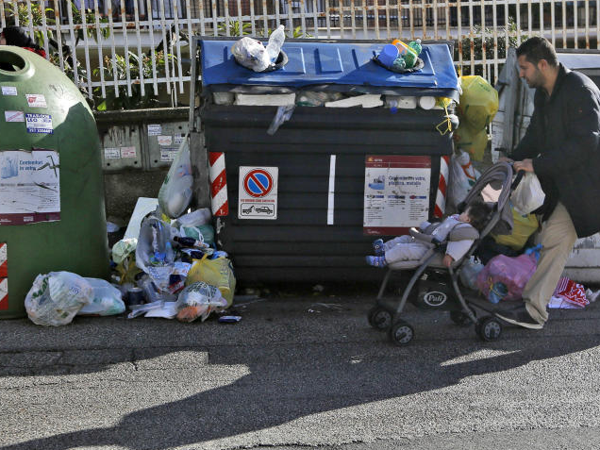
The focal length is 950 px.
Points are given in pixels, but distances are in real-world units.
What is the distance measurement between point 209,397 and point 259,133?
2.14 m

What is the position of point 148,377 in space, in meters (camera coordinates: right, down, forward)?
(-0.75, 0.76, 4.79)

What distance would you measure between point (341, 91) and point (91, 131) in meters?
1.61

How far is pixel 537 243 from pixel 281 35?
2394 millimetres

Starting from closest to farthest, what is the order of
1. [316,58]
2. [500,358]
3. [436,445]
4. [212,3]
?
[436,445]
[500,358]
[316,58]
[212,3]

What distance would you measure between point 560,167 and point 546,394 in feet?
4.45

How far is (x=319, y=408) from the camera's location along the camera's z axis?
172 inches

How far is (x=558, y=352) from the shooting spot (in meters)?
5.31

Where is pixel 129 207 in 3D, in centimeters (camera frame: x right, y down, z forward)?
(-147, -16, 831)

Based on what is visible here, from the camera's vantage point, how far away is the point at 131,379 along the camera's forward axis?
15.6ft

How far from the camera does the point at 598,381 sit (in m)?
4.77

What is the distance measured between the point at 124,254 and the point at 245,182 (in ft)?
3.63

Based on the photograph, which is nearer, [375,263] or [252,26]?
[375,263]

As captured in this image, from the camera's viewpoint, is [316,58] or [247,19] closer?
[316,58]

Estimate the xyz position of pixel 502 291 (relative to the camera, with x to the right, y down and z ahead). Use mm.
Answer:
(1384, 458, 6498)

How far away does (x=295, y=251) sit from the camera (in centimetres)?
630

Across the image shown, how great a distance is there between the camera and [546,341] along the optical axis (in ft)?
18.2

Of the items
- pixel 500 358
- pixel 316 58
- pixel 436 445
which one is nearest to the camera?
pixel 436 445

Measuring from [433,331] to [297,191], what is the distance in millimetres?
1292

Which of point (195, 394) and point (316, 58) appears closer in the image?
point (195, 394)

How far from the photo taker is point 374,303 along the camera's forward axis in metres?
6.47

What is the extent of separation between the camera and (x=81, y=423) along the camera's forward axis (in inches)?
163

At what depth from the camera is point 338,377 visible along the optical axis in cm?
481
